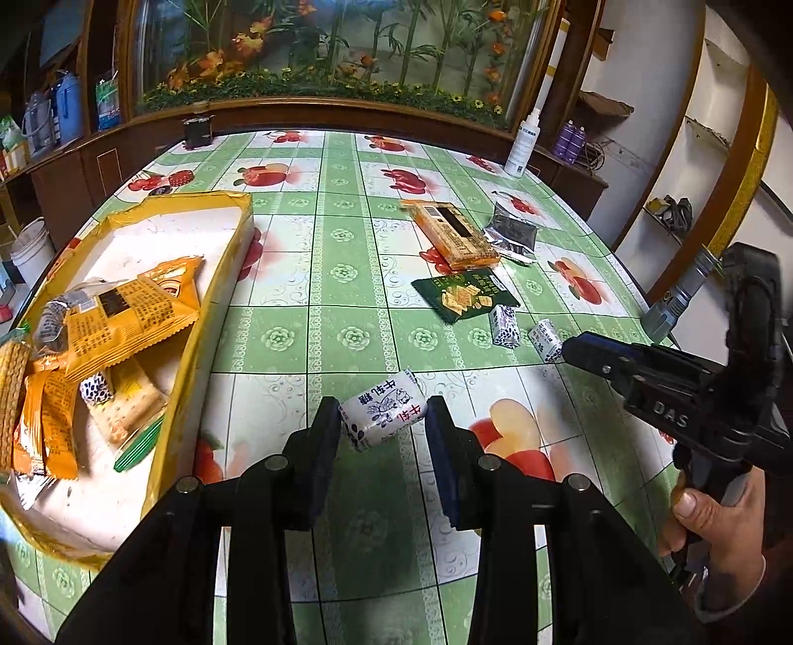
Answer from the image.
Operator: From the image, estimate how long the white nougat candy at (384, 415) really is. Give it in cm.
Robot: 3.3 cm
Operator: how wide would u say the white nougat candy at (384, 415) is
Give it in cm.
Robot: 2.1 cm
Operator: Is the white nougat candy at (384, 415) nearer the camera than the table at (347, 277), or is it the reverse?
Robot: The white nougat candy
Operator: What distance is the yellow box at (208, 317) from the camera at (cm)?
Robot: 15.1 cm
